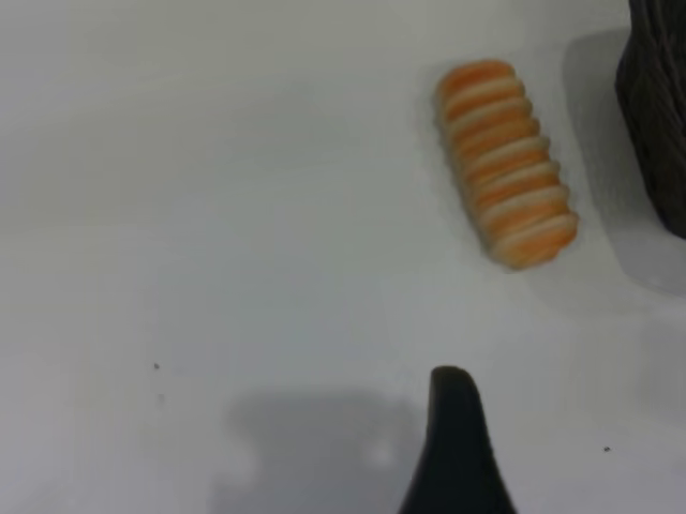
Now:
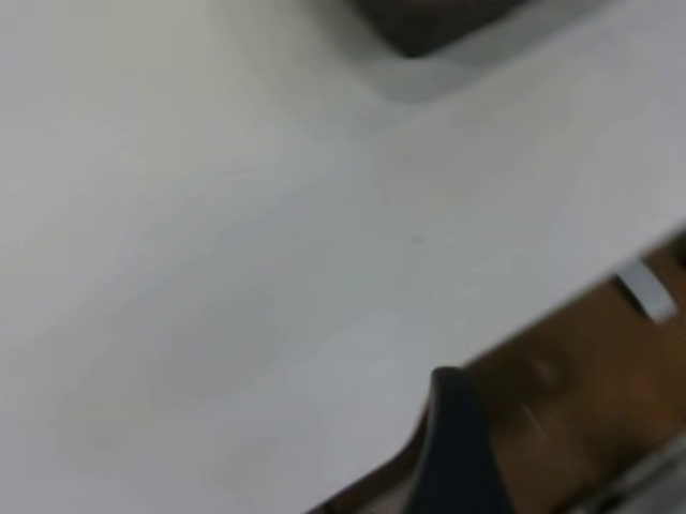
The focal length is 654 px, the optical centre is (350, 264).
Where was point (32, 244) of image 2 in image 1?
[215, 334]
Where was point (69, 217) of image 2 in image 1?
[255, 315]
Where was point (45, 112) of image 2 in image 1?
[257, 188]
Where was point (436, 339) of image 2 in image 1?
out of view
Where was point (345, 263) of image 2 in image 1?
[517, 458]
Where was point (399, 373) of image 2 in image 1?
out of view
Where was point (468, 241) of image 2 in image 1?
[654, 475]
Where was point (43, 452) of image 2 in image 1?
out of view
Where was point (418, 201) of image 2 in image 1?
[613, 411]
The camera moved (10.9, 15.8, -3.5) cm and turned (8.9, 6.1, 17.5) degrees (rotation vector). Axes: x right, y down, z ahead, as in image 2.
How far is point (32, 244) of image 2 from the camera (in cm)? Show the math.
Same point in image 1: (215, 334)
Lens distortion: small
Corrected for the turn = (215, 334) rotated by (-8.9, -6.1, -17.5) degrees = (181, 492)
Disparity in y = 492 - 244 = 248 px
Pixels from centre = 492 - 264 = 228 px
Depth = (focal length * move down - pixels from centre * move ahead) / disparity = (654 * 15.8 - 228 * (-3.5)) / 248 = (10333.2 - (-798)) / 248 = 11131.2 / 248 = 44.9 cm
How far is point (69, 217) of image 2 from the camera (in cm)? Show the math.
Same point in image 1: (255, 315)
Lens distortion: small
Corrected for the turn = (255, 315) rotated by (-8.9, -6.1, -17.5) degrees = (217, 459)
Disparity in y = 459 - 217 = 242 px
Pixels from centre = 459 - 264 = 195 px
Depth = (focal length * move down - pixels from centre * move ahead) / disparity = (654 * 15.8 - 195 * (-3.5)) / 242 = (10333.2 - (-682.5)) / 242 = 11015.7 / 242 = 45.5 cm
